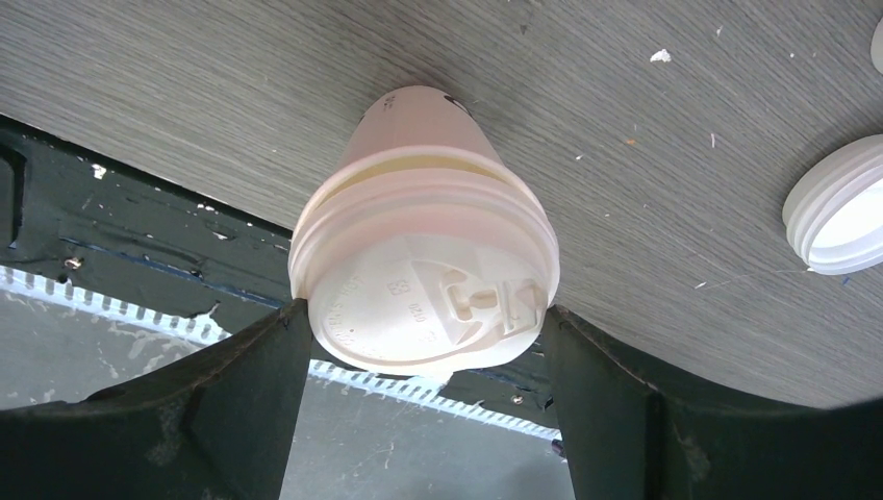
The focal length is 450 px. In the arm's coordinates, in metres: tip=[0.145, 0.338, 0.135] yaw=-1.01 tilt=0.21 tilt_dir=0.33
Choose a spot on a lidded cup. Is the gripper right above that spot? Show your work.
Lidded cup: at (417, 135)
Going straight down, the gripper lands at: (427, 310)
Gap right in the image ~ -0.001 m
Gap up in the image ~ 0.048 m
Image right, in the arm's axes = (cos(yaw), sin(yaw)) = (cos(-1.01), sin(-1.01)) = (0.532, -0.847)
Image up, in the arm's axes = (-sin(yaw), cos(yaw)) = (0.847, 0.532)
Move = gap right * image right + gap up * image up = -0.001 * (0.532, -0.847) + 0.048 * (0.847, 0.532) = (0.040, 0.026) m
Target = tip + move = (0.145, 0.338) + (0.040, 0.026) = (0.185, 0.364) m
Length of the move = sqrt(0.040**2 + 0.026**2) = 0.048 m
Lined up (within 0.02 m)? 0.048 >= 0.02, so no
